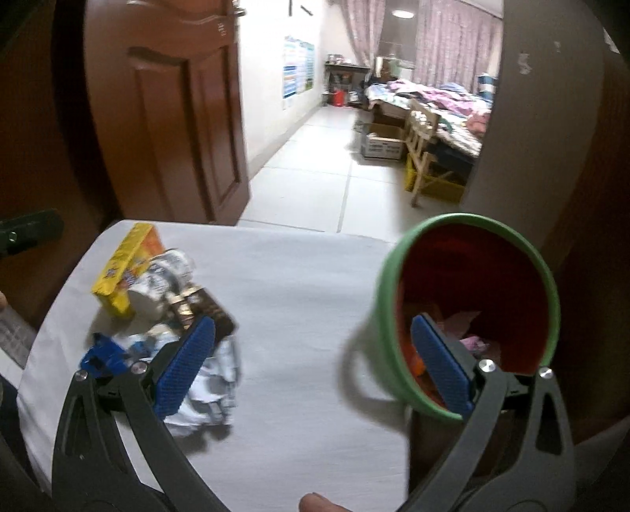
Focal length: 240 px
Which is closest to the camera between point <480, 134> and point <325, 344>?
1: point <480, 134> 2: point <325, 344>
2
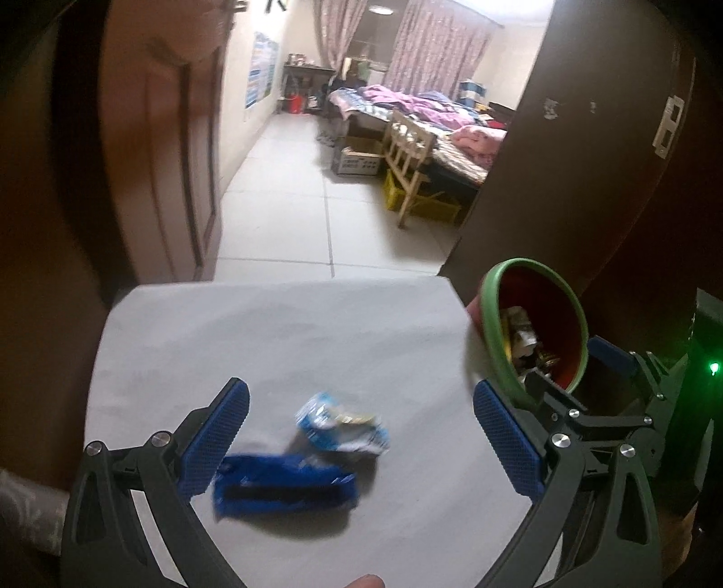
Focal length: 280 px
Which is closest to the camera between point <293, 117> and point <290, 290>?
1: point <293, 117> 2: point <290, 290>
2
